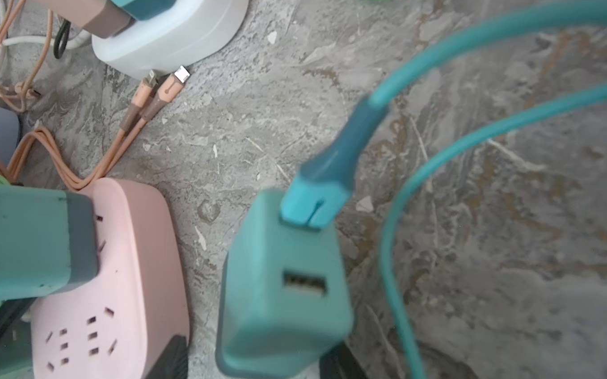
The distance from the camera to the spot at (571, 249) comes out to 9.8 centimetres.
The distance from the camera to the spot at (598, 338) comes out to 9.5 centimetres.
The distance from the camera to the spot at (419, 124) comes out to 11.6 centimetres.
